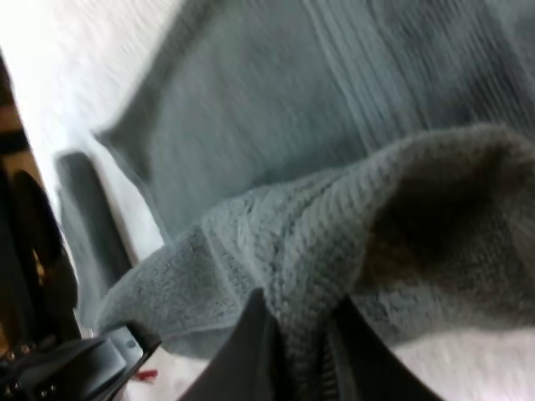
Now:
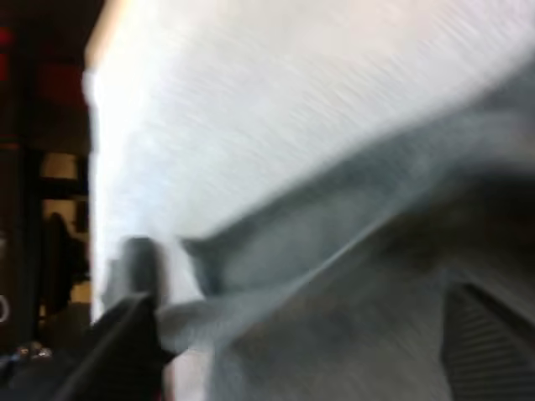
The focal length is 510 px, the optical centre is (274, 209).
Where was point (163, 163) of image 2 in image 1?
[65, 80]
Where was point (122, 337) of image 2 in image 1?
on the gripper
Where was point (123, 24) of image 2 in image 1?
out of view
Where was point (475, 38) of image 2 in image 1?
out of view
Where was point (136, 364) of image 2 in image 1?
on the gripper
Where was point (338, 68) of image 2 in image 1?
out of view
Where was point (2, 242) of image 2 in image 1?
out of view
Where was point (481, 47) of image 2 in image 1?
out of view
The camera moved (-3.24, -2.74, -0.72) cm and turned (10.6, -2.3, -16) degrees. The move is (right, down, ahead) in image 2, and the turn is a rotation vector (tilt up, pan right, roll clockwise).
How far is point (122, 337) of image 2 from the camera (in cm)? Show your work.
Match in image 1: it moves with the camera, so can't triangulate
Depth ≈ 8.9 cm
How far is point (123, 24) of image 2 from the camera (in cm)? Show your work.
Match in image 1: out of view, so can't triangulate
Depth ≈ 59.4 cm
